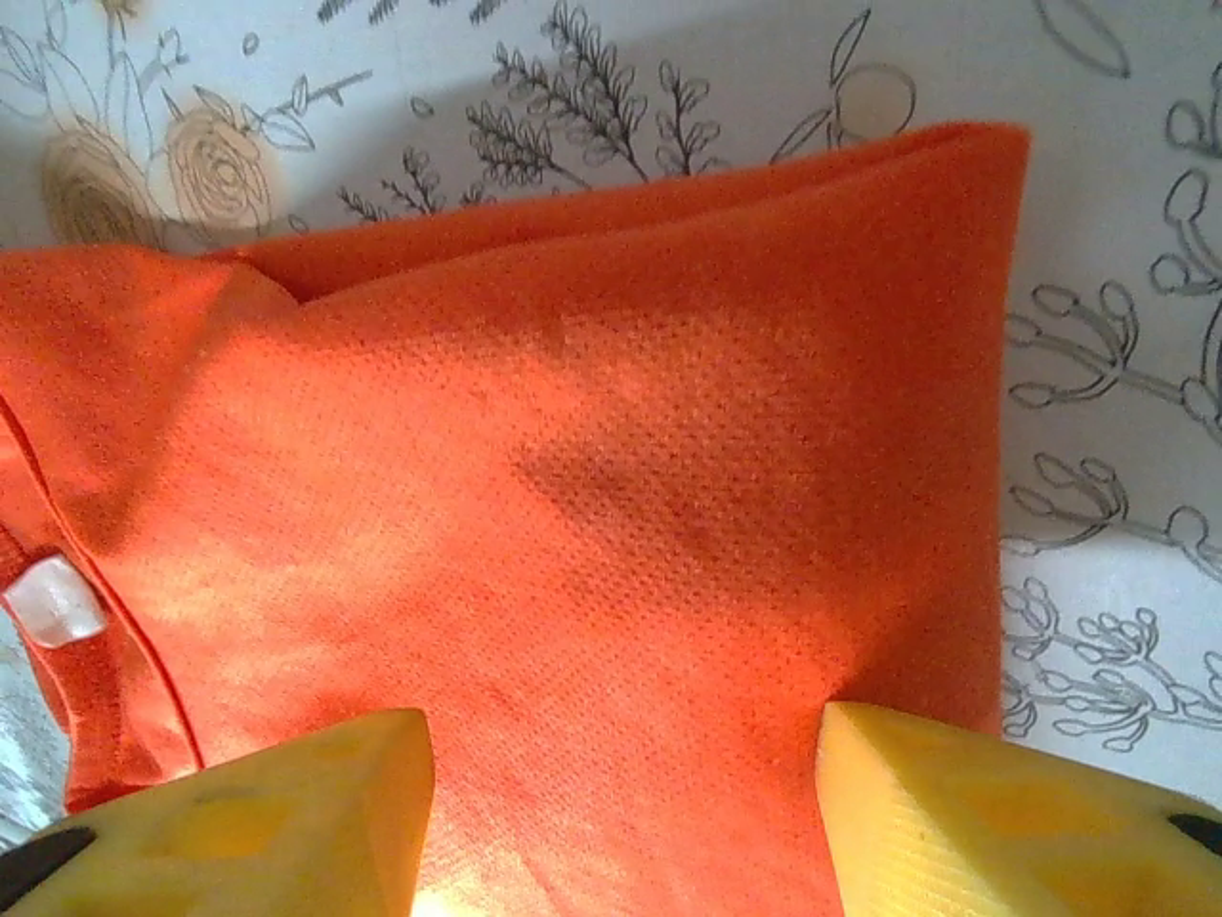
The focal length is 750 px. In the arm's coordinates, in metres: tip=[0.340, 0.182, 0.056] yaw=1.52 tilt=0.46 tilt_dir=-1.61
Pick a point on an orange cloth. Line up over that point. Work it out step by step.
Orange cloth: at (613, 478)
Going straight down, the gripper lands at: (658, 689)
Gap right in the picture ≈ -0.007 m
Gap up in the picture ≈ 0.031 m
Picture right, in the arm's axes = (cos(yaw), sin(yaw)) = (cos(1.52), sin(1.52)) = (0.051, 0.999)
Picture up, in the arm's axes = (-sin(yaw), cos(yaw)) = (-0.999, 0.051)
Move = gap right · picture right + gap up · picture up = -0.007 · (0.051, 0.999) + 0.031 · (-0.999, 0.051) = (-0.031, -0.005) m
New position = tip + move = (0.340, 0.182) + (-0.031, -0.005) = (0.309, 0.177) m
Length of the move = √((-0.031)² + (-0.005)²) = 0.031 m
Lined up before the move (within 0.02 m)? 0.031 ≥ 0.02, so no
